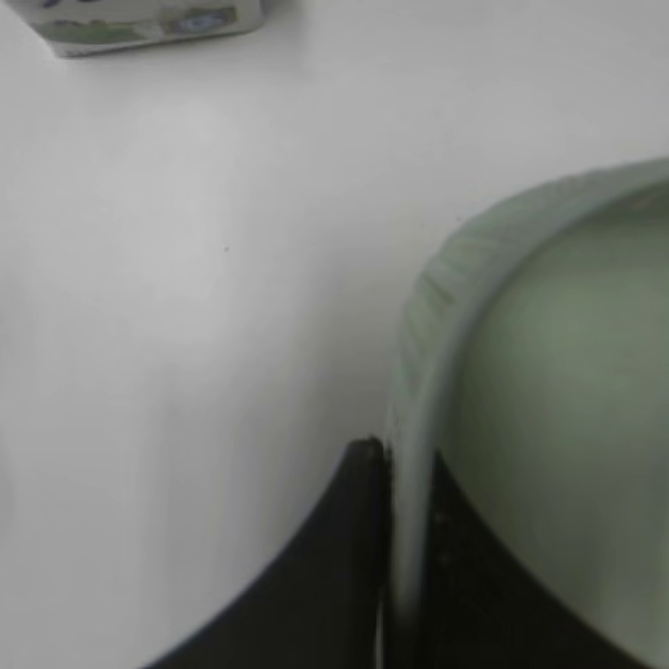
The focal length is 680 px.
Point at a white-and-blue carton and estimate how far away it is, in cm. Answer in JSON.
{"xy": [141, 21], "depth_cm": 19.0}
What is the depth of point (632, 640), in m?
0.184
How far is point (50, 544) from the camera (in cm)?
21.3
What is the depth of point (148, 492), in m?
0.216
